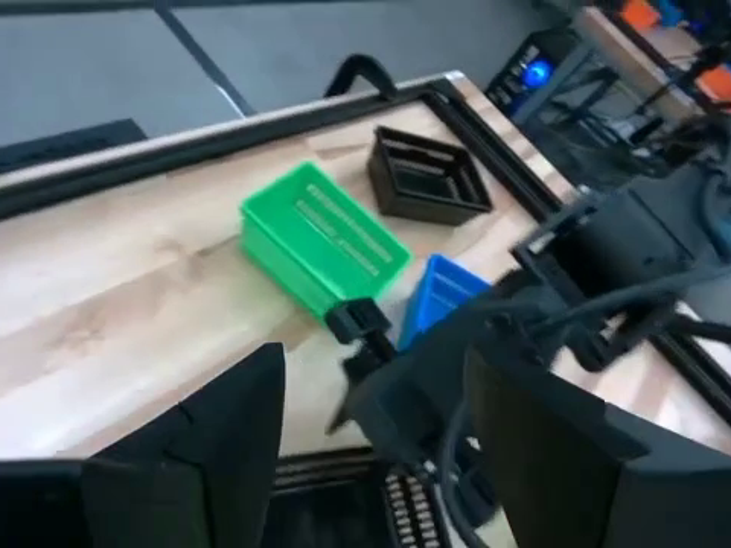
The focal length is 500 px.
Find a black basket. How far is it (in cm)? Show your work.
Pixel: (424, 175)
Edge pixels: (367, 167), (488, 193)
Size in the image = √((488 - 367)² + (193 - 167)²) = 124 px
Real size ≈ 16.7 cm
Depth = focal length × real size / size in the image = 500 × 16.7 / 124 = 67.3 cm
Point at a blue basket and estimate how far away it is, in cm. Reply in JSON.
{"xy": [451, 286], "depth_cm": 54.6}
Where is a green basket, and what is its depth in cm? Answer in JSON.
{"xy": [319, 242], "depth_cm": 54.6}
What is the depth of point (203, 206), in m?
0.508
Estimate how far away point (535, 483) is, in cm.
7.6
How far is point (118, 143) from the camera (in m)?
0.847
